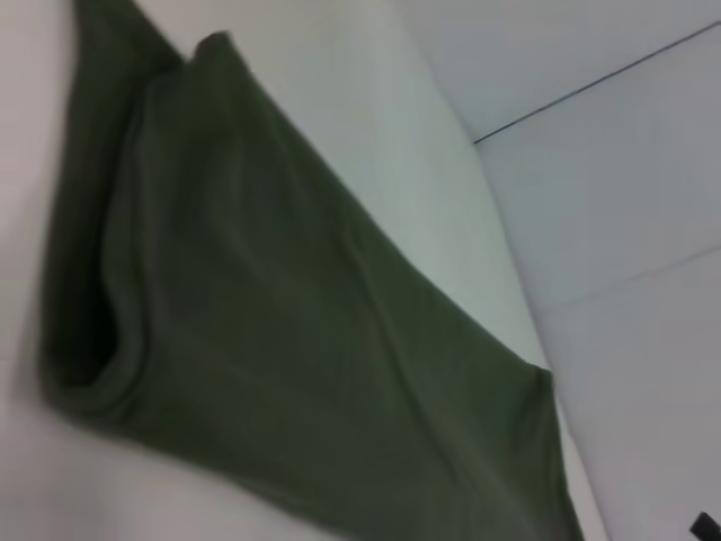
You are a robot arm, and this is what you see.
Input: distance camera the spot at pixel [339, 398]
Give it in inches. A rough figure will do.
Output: Along the camera's viewing axis, the spot at pixel [339, 398] is 13 in out.
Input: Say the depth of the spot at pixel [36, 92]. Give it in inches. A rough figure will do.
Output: The depth of the spot at pixel [36, 92] is 9 in.
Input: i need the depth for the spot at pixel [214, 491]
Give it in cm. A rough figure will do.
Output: The distance between the lens and the spot at pixel [214, 491] is 22 cm.
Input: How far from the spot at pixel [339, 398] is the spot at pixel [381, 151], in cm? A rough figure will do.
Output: distance from the spot at pixel [381, 151] to the spot at pixel [339, 398] is roughly 34 cm
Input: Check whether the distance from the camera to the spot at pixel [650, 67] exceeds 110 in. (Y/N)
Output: N.
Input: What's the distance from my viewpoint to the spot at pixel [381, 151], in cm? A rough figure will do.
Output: The distance between the lens and the spot at pixel [381, 151] is 62 cm.
